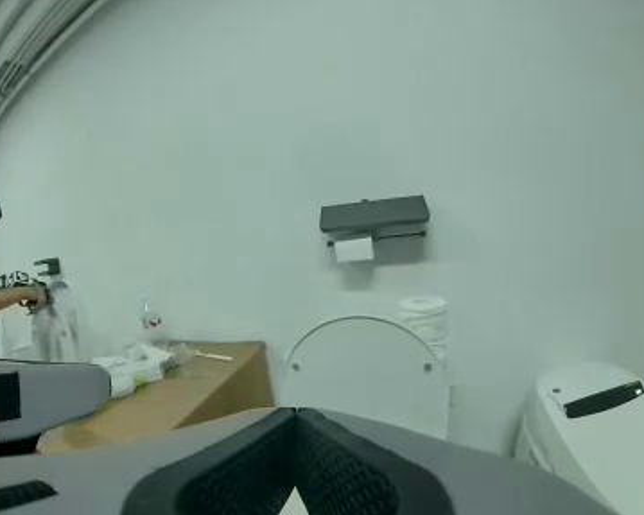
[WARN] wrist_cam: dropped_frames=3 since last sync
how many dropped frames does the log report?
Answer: It reports 3 dropped frames.
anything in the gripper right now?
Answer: No, it doesn't appear to be holding or touching anything.
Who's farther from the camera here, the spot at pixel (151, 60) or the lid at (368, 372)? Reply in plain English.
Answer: The farther one is the spot at pixel (151, 60).
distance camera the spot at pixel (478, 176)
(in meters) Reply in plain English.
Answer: Roughly 0.707 metres.
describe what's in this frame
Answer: A pale-walled bathroom with a raised toilet lid, a wall-mounted paper holder, a brown box with tissues and clutter on it, and a white bin at right, seen past the gripper at the bottom.
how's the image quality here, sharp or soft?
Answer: It's a bit soft and low-res, with a pale greenish tint.
